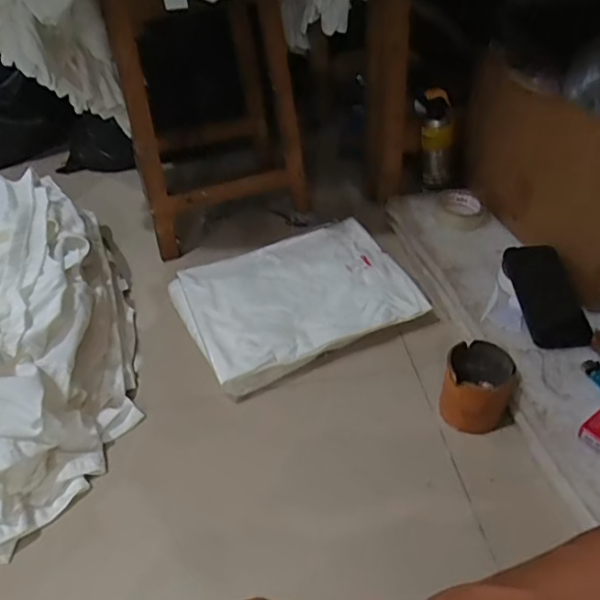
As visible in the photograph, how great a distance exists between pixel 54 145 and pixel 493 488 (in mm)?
1355

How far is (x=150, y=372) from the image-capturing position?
809mm

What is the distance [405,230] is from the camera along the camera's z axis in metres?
0.94

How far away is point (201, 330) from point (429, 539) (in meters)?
0.43

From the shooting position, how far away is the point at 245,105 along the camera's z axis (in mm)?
1209

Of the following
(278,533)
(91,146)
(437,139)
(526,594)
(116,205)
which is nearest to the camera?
(526,594)

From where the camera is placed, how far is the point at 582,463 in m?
0.57

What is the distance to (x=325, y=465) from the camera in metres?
0.66

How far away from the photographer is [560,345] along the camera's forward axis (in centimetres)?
70.4

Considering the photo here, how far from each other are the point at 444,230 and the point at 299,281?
28.3 centimetres

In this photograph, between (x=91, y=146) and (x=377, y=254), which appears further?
(x=91, y=146)

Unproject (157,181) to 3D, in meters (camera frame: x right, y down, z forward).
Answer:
(-0.256, -0.213, 0.924)

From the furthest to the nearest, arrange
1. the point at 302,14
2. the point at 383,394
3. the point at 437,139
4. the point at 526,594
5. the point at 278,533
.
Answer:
1. the point at 437,139
2. the point at 302,14
3. the point at 383,394
4. the point at 278,533
5. the point at 526,594

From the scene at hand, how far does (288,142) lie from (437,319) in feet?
1.46

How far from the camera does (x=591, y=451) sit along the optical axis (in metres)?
0.59

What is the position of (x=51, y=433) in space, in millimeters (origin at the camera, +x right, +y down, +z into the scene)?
(-310, 167, 644)

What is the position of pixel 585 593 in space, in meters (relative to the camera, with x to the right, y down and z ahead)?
(0.178, 0.183, 0.321)

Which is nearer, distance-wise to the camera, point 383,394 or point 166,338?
point 383,394

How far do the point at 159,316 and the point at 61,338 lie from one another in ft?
0.78

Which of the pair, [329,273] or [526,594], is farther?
[329,273]

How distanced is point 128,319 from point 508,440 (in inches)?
24.70

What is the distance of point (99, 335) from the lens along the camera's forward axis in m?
0.80

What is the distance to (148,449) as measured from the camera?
2.302ft
